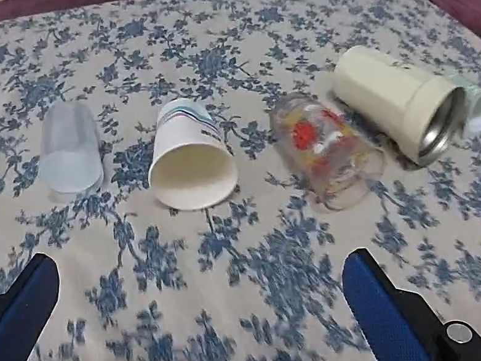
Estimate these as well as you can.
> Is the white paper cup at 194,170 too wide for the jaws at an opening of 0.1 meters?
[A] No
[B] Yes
[A]
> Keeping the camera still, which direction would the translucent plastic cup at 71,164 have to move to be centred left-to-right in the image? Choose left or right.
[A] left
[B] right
[B]
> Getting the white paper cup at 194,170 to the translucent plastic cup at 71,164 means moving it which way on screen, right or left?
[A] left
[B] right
[A]
